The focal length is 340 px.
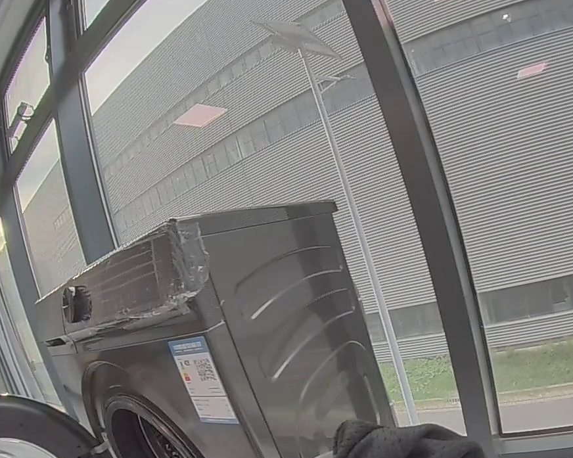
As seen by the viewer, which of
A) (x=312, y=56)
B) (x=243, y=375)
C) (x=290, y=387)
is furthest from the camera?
(x=312, y=56)

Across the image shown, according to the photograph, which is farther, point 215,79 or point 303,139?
point 215,79

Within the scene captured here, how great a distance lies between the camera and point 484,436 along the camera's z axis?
67.3 centimetres

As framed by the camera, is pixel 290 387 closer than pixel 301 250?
Yes

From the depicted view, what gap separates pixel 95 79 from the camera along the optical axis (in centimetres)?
164.1

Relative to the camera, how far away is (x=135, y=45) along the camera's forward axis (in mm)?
1426

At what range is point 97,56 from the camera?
1.626 meters

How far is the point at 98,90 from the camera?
1627 millimetres

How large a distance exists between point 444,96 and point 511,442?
95.9 centimetres

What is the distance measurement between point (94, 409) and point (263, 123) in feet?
2.930

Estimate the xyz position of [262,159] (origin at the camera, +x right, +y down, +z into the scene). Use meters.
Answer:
(-0.077, -0.220, 1.090)

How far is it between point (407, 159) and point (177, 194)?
0.933 meters

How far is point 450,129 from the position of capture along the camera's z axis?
742 mm

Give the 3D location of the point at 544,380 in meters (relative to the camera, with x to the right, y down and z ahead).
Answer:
(0.670, 0.385, 0.679)

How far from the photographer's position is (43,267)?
7.413ft

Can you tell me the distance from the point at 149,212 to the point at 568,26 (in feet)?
5.106

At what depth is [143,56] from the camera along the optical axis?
1.393 meters

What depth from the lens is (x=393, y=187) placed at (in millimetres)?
858

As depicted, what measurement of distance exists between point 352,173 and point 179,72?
828 mm

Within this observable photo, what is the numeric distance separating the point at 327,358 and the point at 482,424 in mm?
532

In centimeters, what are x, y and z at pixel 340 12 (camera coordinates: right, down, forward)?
(13.2, -61.7, 89.0)

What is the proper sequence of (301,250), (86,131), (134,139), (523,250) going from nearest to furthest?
(301,250), (523,250), (134,139), (86,131)

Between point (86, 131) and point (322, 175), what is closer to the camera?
point (322, 175)
